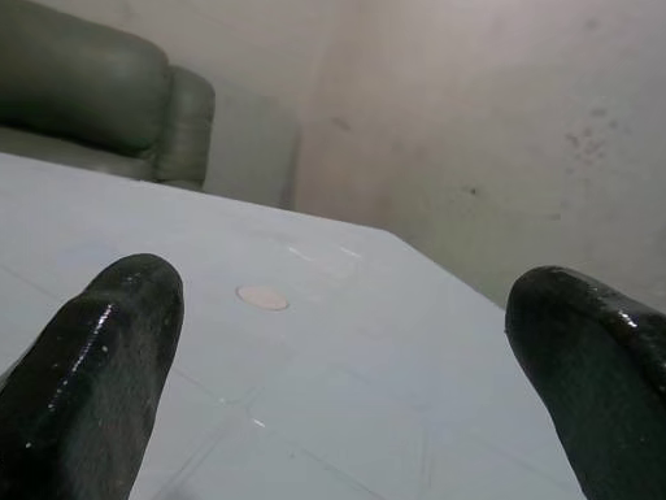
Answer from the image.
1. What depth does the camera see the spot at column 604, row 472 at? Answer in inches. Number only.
3.0
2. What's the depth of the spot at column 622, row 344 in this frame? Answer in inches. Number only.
2.8
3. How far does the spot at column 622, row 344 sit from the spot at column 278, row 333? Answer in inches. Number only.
14.2
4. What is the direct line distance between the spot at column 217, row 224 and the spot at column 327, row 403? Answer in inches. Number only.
15.6
